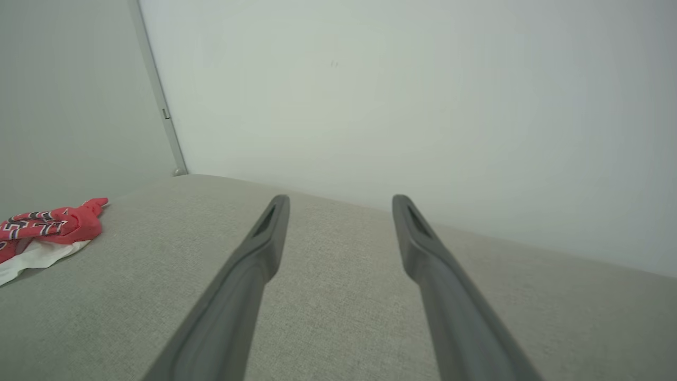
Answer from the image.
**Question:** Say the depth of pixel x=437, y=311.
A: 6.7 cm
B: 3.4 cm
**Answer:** A

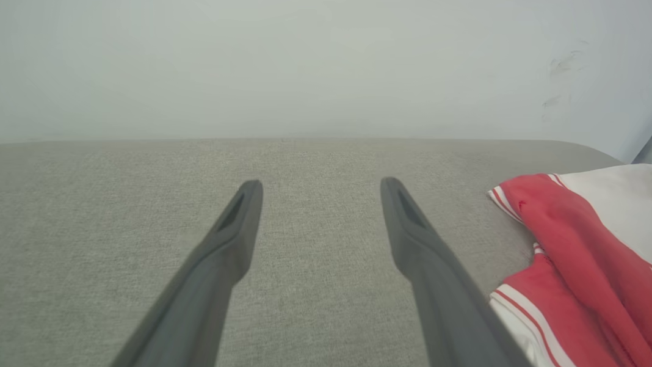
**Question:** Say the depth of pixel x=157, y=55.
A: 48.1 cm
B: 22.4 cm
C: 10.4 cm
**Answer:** A

